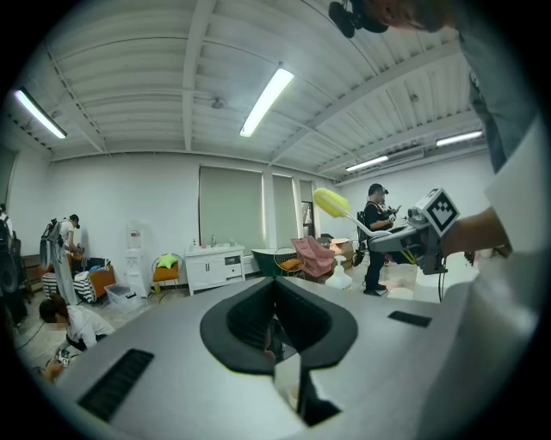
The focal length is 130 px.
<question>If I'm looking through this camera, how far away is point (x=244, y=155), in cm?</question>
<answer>~274.7 cm.</answer>
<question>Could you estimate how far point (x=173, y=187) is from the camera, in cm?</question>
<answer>~216.6 cm.</answer>
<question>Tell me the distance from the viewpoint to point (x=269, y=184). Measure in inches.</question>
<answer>~131.0 in.</answer>
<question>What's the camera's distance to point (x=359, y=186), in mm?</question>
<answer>~4204 mm.</answer>
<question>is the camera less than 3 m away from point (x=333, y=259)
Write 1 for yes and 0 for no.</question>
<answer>1</answer>
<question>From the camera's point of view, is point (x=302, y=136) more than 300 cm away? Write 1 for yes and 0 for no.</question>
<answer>0</answer>
